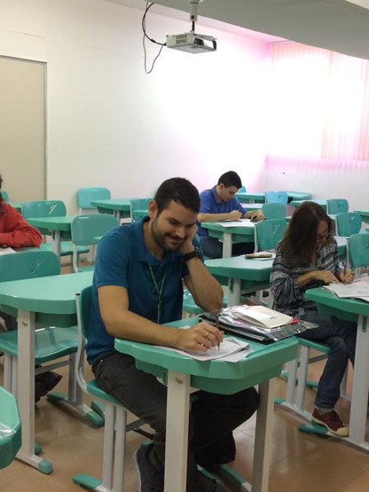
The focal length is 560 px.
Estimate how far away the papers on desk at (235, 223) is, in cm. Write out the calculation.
Edge pixels: (216, 223), (254, 223)
Real span ≈ 31.2 cm
Span in the image = 254 − 216 = 38 px
Distance from the camera = focal length × real span ÷ span in the image = 560 × 31.2 ÷ 38 = 459.8 cm
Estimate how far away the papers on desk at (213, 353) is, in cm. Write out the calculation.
Edge pixels: (159, 347), (249, 348)
Real span ≈ 26.7 cm
Span in the image = √((249 − 159)² + (348 − 347)²) = 90 px
Distance from the camera = focal length × real span ÷ span in the image = 560 × 26.7 ÷ 90 = 166.1 cm
